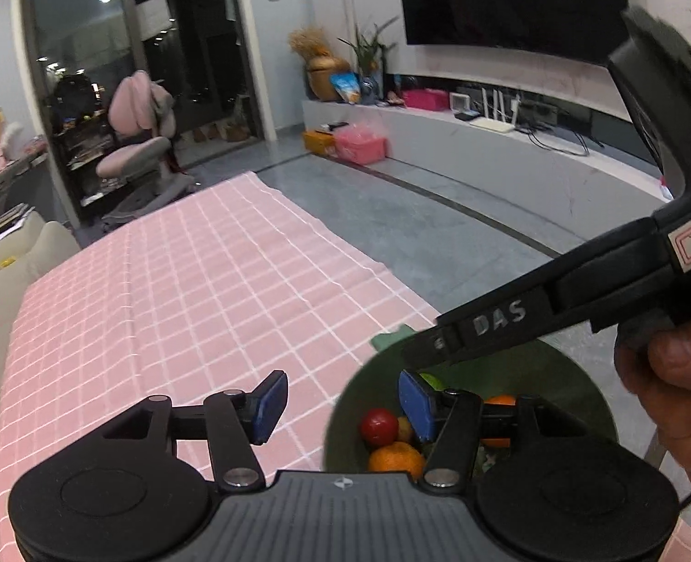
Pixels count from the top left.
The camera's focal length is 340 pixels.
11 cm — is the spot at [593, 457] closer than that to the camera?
Yes
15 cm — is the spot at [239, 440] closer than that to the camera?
Yes
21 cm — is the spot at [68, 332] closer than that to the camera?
No
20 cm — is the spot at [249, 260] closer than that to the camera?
No
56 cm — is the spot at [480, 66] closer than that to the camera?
No
